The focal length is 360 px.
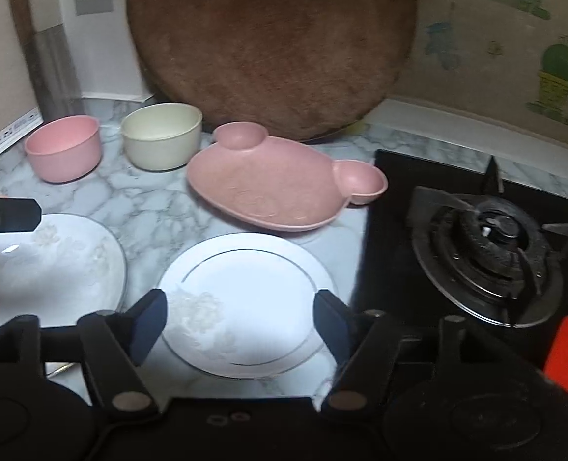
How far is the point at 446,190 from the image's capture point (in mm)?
468

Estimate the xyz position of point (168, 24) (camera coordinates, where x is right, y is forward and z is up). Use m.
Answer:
(-0.150, 0.419, 0.278)

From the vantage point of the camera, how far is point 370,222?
1.355 feet

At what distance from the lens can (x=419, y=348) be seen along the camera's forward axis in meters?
0.08

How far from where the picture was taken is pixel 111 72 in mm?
505

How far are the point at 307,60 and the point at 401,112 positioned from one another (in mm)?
219

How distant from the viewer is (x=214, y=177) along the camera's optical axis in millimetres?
452

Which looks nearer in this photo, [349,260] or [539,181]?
[349,260]

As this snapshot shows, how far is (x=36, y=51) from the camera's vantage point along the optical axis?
0.41m

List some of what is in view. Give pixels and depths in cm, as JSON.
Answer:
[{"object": "black gas hob", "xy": [490, 250], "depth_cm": 32.9}, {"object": "round wooden chopping board", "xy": [271, 14], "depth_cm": 39.8}, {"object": "cream bowl", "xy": [160, 141], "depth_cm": 42.2}, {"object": "pink bowl", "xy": [65, 154], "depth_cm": 40.2}, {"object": "pink bear-shaped plate", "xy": [279, 186], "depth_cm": 45.5}]

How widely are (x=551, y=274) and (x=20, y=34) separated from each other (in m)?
0.77

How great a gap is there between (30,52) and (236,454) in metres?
0.59

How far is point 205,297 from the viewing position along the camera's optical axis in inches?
12.74

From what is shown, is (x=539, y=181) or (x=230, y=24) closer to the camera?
(x=230, y=24)

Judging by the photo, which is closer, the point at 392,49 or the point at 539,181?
the point at 392,49

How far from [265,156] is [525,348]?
39.5cm

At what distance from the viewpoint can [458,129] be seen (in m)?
0.56

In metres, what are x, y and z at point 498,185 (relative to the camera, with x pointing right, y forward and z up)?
(0.264, 0.390, 0.050)
